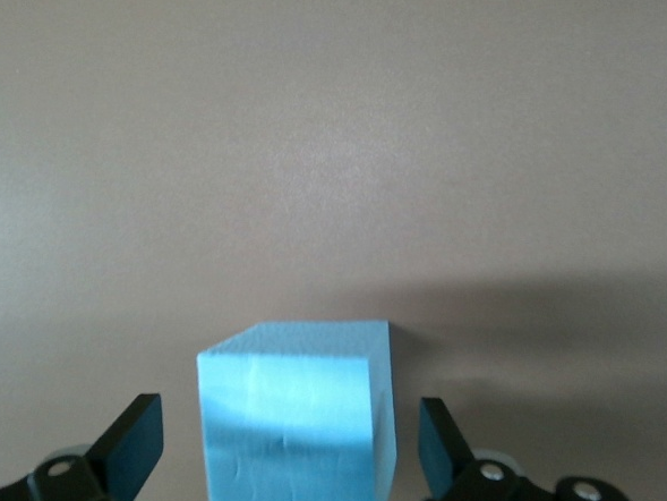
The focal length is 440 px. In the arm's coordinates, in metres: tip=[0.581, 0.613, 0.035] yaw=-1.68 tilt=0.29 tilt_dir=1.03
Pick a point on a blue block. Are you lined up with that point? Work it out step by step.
Blue block: pixel (299, 432)
Where the gripper would land: (294, 406)
Offset right in the image ≈ 0.012 m
Offset up in the image ≈ 0.005 m, ignoring height (the point only appears below the landing spot because of the viewpoint)
Image right, in the arm's axes = (cos(yaw), sin(yaw)) = (cos(-1.68), sin(-1.68)) = (-0.109, -0.994)
Image up, in the arm's axes = (-sin(yaw), cos(yaw)) = (0.994, -0.109)
Move = offset right × image right + offset up × image up = 0.012 × (-0.109, -0.994) + 0.005 × (0.994, -0.109) = (0.004, -0.012) m
Target = tip + move = (0.581, 0.613) + (0.004, -0.012) = (0.585, 0.601) m
Length of the move = √(0.004² + (-0.012)²) = 0.013 m
Lined up (within 0.02 m)? 0.013 < 0.02, so yes
